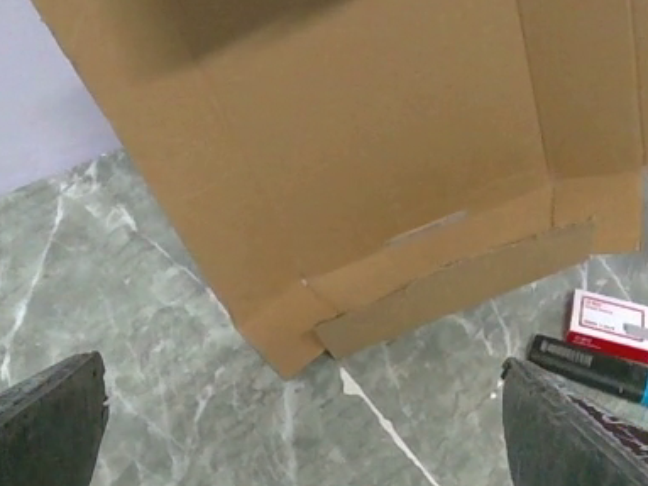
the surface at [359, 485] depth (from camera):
420mm
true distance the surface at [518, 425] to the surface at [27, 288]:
447mm
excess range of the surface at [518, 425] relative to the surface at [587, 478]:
36mm
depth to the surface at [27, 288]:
509mm
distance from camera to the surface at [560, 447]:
108mm
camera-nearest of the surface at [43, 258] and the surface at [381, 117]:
The surface at [381, 117]
